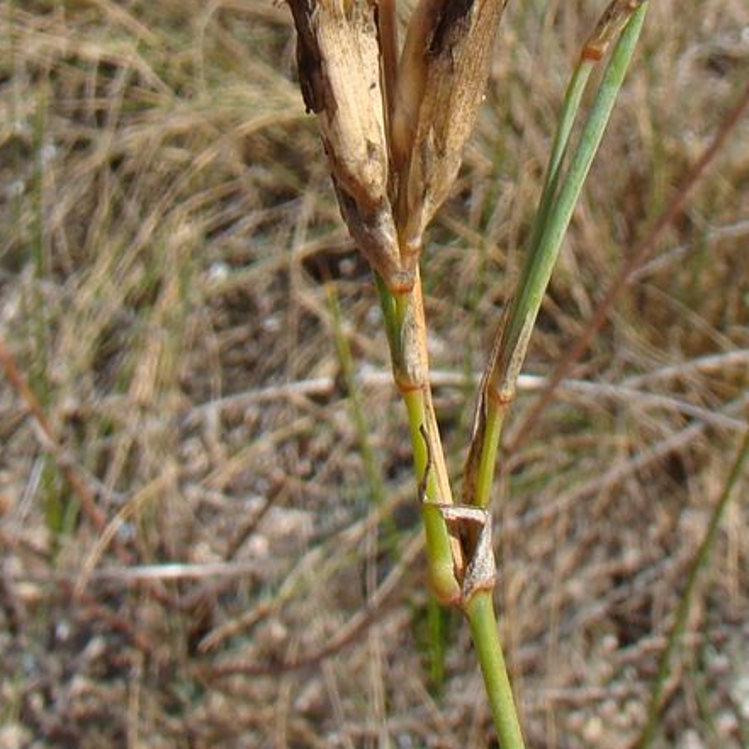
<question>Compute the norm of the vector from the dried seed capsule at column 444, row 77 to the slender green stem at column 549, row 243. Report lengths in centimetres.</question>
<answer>1.3 centimeters</answer>
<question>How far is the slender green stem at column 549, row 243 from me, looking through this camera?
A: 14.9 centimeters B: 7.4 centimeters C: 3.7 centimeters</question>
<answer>A: 14.9 centimeters</answer>
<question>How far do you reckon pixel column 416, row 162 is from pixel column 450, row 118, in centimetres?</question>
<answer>0.4 centimeters</answer>
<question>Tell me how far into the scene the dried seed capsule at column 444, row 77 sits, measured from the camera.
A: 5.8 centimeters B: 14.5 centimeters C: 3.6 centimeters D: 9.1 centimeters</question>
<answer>B: 14.5 centimeters</answer>
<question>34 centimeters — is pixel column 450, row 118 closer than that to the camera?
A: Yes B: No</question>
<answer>A: Yes</answer>
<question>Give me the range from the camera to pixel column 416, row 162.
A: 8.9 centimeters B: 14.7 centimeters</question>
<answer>B: 14.7 centimeters</answer>
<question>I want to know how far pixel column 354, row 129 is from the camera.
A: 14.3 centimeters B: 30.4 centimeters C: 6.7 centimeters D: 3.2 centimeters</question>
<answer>A: 14.3 centimeters</answer>
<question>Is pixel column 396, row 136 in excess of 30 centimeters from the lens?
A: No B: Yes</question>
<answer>A: No</answer>
